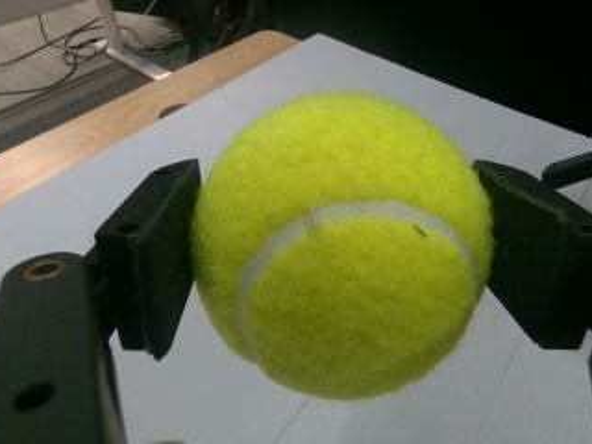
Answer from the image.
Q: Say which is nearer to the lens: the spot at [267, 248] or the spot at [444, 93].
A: spot at [267, 248]
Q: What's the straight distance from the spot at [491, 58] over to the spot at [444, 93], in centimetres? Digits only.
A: 55.3
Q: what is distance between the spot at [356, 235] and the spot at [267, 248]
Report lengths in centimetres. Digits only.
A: 1.8
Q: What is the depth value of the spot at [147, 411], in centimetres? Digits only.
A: 23.5
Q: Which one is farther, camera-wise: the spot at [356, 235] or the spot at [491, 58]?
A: spot at [491, 58]
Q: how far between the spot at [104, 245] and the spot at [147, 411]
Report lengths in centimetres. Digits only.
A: 19.8
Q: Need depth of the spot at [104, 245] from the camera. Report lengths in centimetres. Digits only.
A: 7.6
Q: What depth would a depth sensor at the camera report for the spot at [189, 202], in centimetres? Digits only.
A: 10.1
